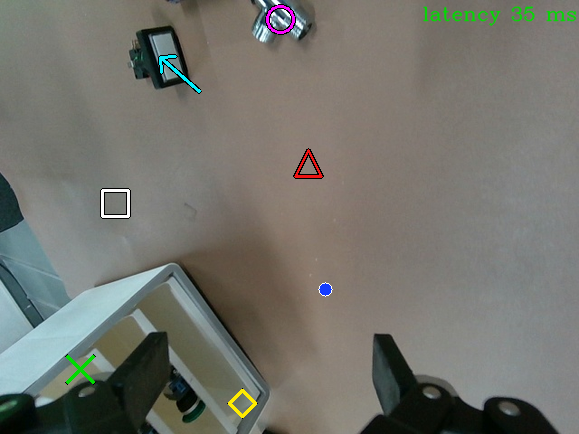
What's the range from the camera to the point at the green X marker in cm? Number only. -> 42.5
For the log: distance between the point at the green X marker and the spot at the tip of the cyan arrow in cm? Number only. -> 37.4
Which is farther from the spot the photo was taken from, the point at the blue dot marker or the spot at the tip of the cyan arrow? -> point at the blue dot marker
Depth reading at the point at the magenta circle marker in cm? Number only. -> 25.7
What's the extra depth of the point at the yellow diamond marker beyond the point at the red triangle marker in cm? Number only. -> 24.4
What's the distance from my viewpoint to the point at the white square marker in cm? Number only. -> 52.9
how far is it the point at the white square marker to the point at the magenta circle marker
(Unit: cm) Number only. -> 39.6
